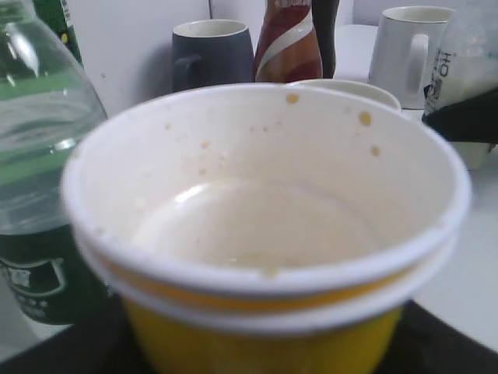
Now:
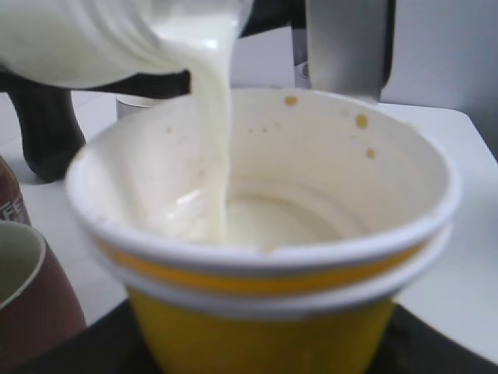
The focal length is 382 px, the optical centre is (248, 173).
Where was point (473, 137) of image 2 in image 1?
out of view
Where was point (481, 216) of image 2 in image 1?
out of view
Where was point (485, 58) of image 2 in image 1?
out of view
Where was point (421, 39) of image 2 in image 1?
out of view
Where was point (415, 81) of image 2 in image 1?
out of view
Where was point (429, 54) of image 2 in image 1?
out of view
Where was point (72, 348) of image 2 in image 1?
on the gripper
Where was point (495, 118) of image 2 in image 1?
out of view
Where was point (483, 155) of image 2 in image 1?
out of view
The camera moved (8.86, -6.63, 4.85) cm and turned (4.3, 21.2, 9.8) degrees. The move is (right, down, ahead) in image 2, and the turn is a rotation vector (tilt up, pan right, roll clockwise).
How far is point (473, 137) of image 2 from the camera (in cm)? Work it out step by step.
In image 1: out of view, so can't triangulate
Estimated depth ≈ 50.9 cm
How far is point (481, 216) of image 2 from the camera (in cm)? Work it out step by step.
In image 1: out of view, so can't triangulate
Estimated depth ≈ 36.2 cm
